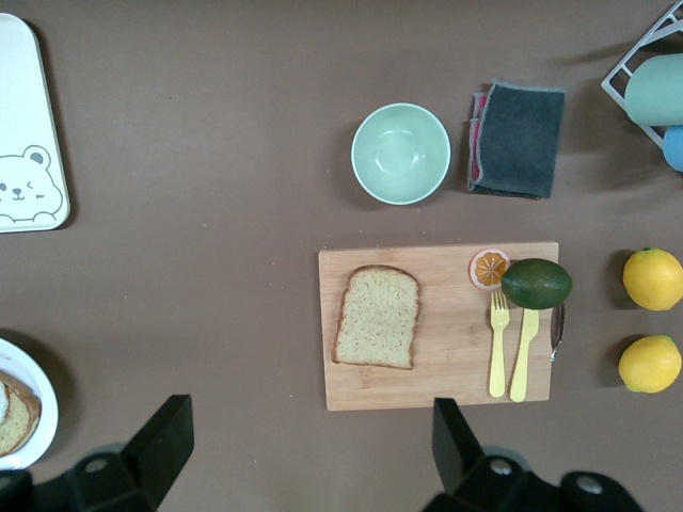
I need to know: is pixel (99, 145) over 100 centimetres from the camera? No
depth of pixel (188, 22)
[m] 0.515 metres
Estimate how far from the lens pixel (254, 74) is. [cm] 52.7 centimetres
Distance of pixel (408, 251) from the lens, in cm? 56.0 centimetres
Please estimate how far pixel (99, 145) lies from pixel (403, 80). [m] 0.409 metres
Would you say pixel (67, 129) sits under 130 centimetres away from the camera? Yes
